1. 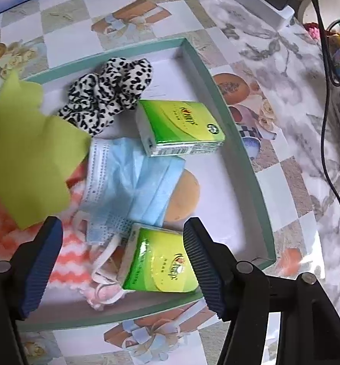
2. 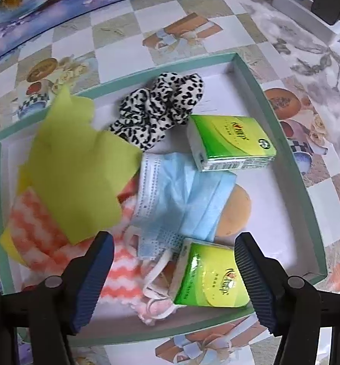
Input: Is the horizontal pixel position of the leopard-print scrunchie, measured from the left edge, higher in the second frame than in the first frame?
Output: yes
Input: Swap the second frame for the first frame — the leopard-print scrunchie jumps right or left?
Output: left
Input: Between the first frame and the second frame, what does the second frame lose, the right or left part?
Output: right
